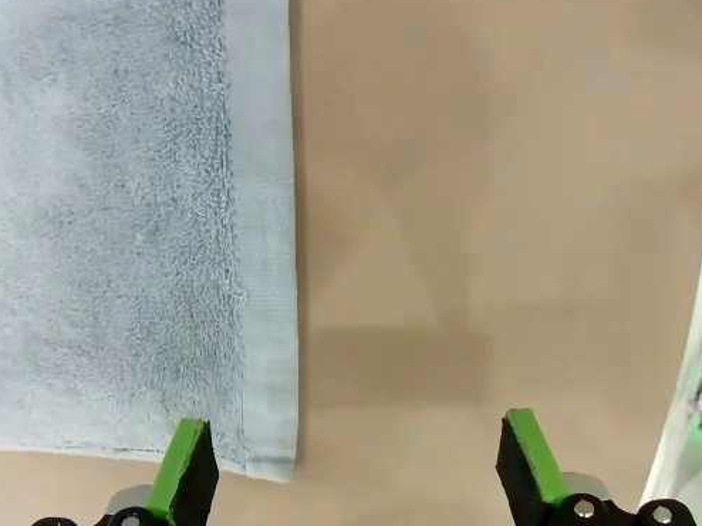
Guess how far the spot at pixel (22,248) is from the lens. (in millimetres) approx. 152 mm
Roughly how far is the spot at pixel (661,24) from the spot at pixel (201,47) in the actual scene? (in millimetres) approx. 140 mm
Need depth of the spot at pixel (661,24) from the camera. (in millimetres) approx. 129 mm
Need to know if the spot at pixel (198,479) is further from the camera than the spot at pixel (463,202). nope
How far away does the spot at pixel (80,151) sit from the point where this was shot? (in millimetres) approx. 143 mm
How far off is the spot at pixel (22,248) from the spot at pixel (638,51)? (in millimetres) approx. 210 mm
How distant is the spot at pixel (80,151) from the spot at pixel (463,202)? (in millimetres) approx. 118 mm
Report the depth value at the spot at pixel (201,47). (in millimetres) approx. 134 mm
